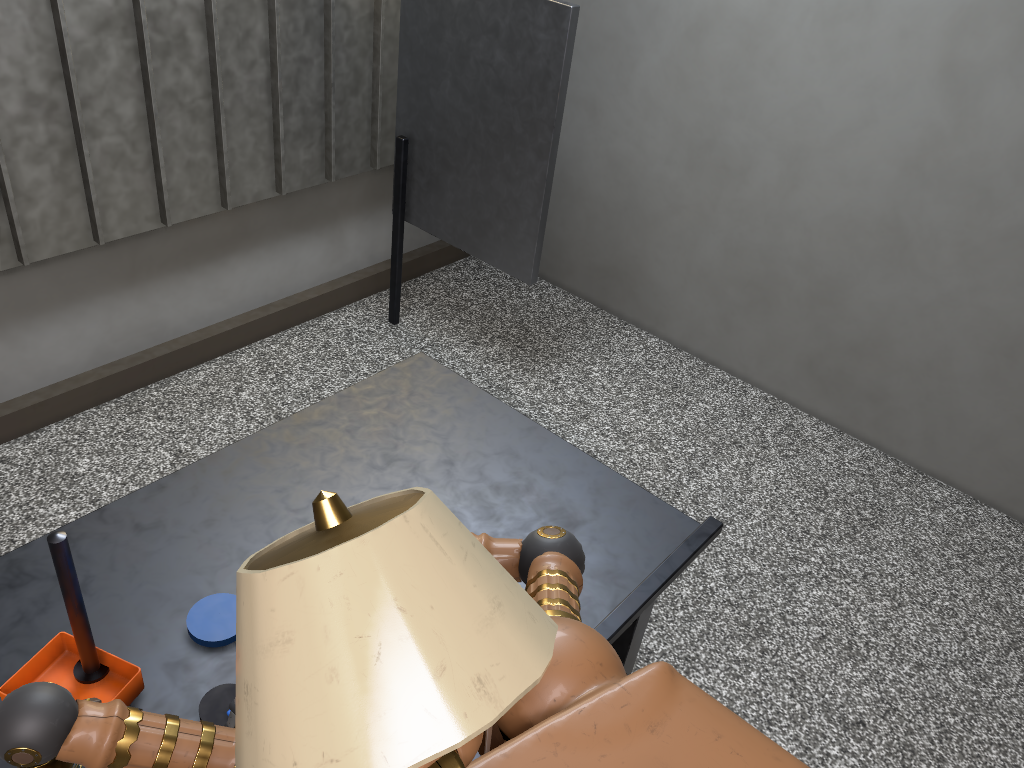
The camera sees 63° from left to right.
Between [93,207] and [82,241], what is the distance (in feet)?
0.501

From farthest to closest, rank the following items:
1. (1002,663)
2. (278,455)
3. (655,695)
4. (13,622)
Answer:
1. (1002,663)
2. (278,455)
3. (13,622)
4. (655,695)

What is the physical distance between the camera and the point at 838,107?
3.380 m

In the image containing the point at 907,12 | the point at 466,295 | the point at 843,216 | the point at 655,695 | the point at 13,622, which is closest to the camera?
the point at 655,695

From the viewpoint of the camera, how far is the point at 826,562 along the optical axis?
10.481 ft

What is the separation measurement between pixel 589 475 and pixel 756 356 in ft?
7.191

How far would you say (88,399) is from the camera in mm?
3377

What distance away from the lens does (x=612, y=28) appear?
390.0cm

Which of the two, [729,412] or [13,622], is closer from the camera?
[13,622]

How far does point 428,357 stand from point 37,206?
150.5cm

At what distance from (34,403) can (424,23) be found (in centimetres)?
211.6

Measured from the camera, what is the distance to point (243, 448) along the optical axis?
2059 millimetres

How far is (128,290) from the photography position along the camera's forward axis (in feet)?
11.281

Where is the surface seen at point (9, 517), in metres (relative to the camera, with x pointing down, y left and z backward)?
(0.458, 1.725, -2.892)

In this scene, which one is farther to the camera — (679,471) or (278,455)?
(679,471)

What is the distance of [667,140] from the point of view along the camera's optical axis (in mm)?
3933

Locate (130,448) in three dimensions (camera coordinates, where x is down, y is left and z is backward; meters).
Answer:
(0.248, 1.468, -3.243)

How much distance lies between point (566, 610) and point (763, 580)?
7.117ft

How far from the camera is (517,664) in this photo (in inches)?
18.59

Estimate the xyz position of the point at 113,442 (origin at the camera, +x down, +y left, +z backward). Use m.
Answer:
(0.226, 1.541, -3.258)

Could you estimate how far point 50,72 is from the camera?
8.829 ft

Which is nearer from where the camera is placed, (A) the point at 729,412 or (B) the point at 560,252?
(A) the point at 729,412

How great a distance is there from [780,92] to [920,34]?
0.567m
